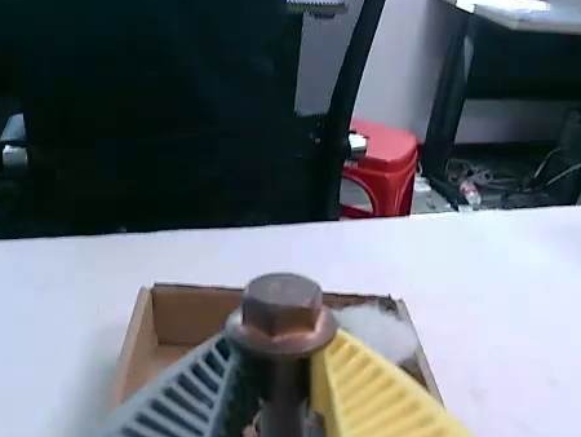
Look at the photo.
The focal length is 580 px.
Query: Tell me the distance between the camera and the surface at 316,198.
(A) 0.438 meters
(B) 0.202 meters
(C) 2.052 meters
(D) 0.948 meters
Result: (D) 0.948 meters
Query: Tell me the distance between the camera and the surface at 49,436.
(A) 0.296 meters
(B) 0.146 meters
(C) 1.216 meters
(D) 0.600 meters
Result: (A) 0.296 meters
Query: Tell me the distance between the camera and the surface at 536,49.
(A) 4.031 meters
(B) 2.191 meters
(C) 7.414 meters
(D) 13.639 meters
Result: (B) 2.191 meters
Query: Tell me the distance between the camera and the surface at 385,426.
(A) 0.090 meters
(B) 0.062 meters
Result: (A) 0.090 meters
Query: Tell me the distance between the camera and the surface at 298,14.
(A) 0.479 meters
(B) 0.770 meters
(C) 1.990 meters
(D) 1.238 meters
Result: (B) 0.770 meters
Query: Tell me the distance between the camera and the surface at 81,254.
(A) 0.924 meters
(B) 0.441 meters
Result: (B) 0.441 meters
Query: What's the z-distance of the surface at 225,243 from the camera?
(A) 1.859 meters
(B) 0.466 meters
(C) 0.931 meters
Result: (B) 0.466 meters
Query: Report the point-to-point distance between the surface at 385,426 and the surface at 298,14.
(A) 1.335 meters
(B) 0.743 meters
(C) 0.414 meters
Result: (B) 0.743 meters
